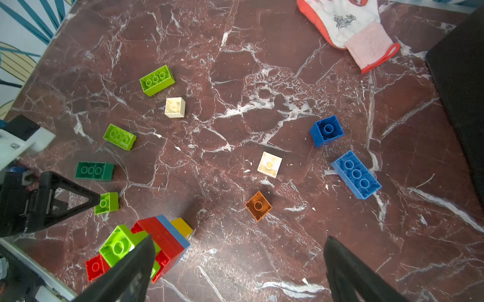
Pushing the green top brick near (158, 80) from its left side in the image, would it travel toward the edge or the middle of the photo?
Answer: the middle
Of the two upright gridlines in a rule-of-thirds overlay, which one, right or left, is more distant from the green top brick near (158, 80)?
Answer: right
